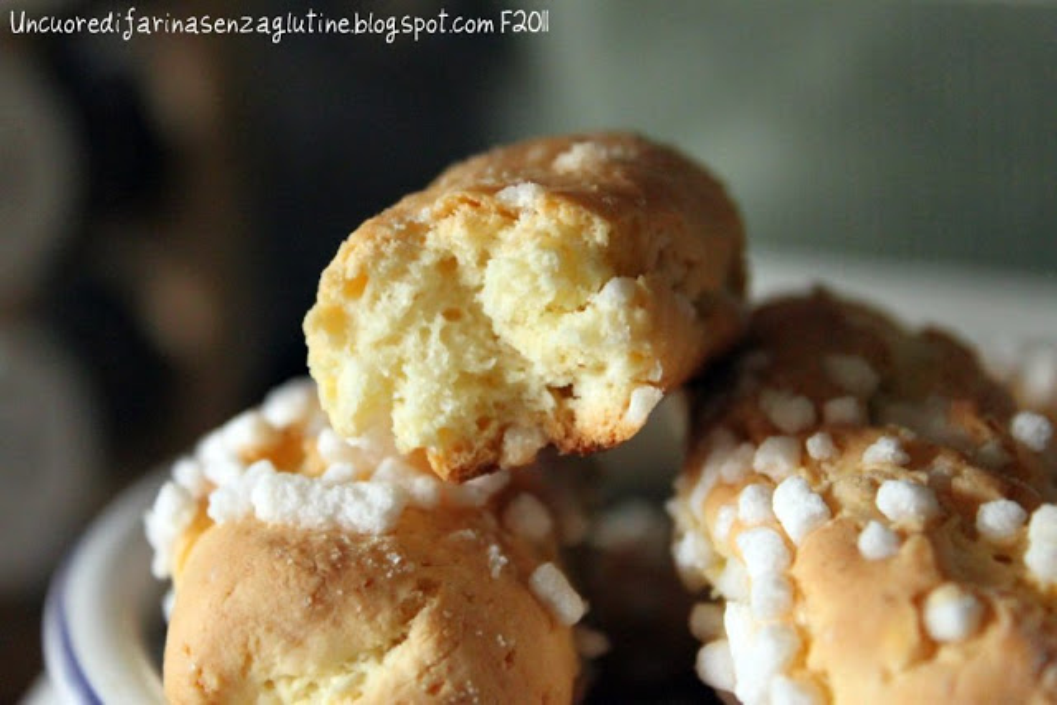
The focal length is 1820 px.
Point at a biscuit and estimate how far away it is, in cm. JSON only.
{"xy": [529, 301], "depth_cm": 17.4}
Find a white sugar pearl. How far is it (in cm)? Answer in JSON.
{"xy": [907, 501], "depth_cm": 16.6}
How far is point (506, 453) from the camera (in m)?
0.178
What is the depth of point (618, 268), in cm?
17.5
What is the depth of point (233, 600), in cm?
17.1
